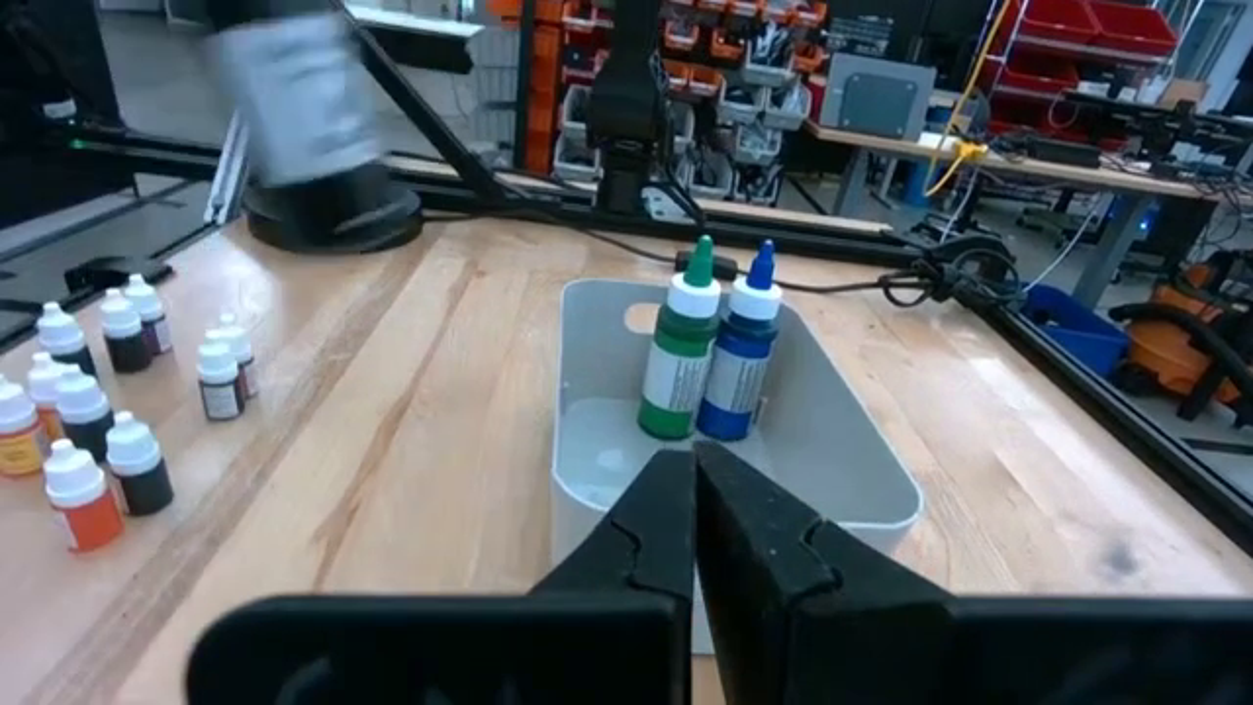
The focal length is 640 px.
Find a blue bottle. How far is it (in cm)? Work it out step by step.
Location: (750, 324)
Opposite edges: (719, 333), (772, 348)
Apparent size = √((772 - 719)² + (348 - 333)²) = 55 px
Physical size ≈ 3.0 cm
Distance = focal length × physical size / apparent size = 640 × 3.0 / 55 = 34.9 cm
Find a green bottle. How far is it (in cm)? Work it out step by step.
Location: (686, 331)
Opposite edges: (663, 436), (706, 235)
Apparent size = √((706 - 663)² + (436 - 235)²) = 206 px
Physical size ≈ 11.6 cm
Distance = focal length × physical size / apparent size = 640 × 11.6 / 206 = 36.0 cm
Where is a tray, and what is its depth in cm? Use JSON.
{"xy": [815, 447], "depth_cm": 31.9}
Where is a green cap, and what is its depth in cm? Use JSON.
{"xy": [697, 277], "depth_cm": 32.9}
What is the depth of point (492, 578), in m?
0.276
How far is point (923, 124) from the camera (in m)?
2.068
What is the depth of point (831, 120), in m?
2.095
